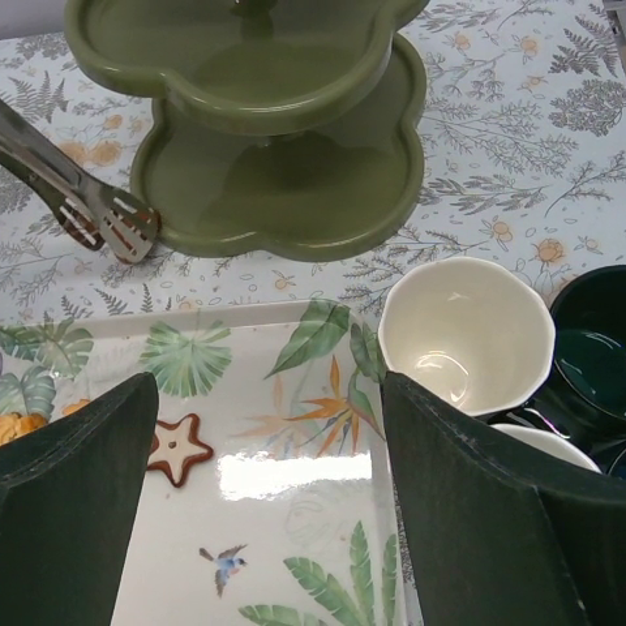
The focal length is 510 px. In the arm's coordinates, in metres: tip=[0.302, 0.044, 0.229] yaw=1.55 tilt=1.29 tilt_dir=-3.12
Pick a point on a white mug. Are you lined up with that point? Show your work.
White mug: at (464, 329)
Going straight down, the gripper lands at: (326, 474)
Error right in the image ≈ 0.085 m
Error up in the image ≈ 0.066 m
Image right, in the arm's axes = (cos(yaw), sin(yaw)) = (cos(1.55), sin(1.55)) = (0.021, 1.000)
Image up, in the arm's axes = (-sin(yaw), cos(yaw)) = (-1.000, 0.021)
Move = error right * image right + error up * image up = 0.085 * (0.021, 1.000) + 0.066 * (-1.000, 0.021) = (-0.064, 0.086) m
Goal = tip + move = (0.302, 0.044) + (-0.064, 0.086) = (0.238, 0.130) m
Length of the move = sqrt((-0.064)^2 + 0.086^2) = 0.107 m
Lined up (within 0.02 m)? 0.107 >= 0.02, so no
